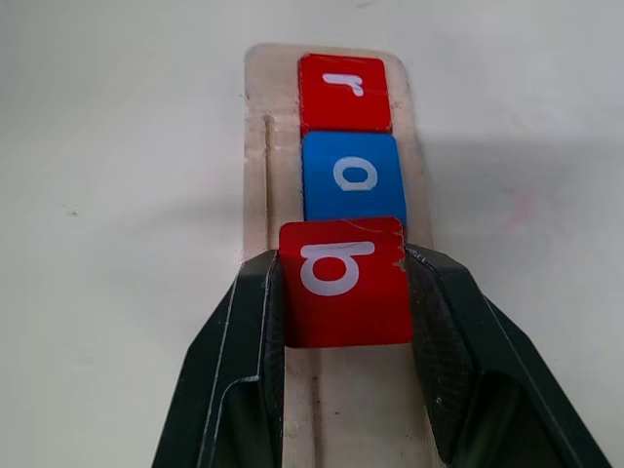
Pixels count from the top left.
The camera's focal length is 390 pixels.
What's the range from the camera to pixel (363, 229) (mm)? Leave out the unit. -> 98
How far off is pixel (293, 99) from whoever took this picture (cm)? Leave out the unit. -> 14.4
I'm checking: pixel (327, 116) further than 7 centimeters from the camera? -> yes
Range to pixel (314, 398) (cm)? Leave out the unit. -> 11.0
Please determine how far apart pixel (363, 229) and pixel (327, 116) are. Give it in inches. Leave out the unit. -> 2.2
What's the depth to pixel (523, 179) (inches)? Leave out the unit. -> 6.3
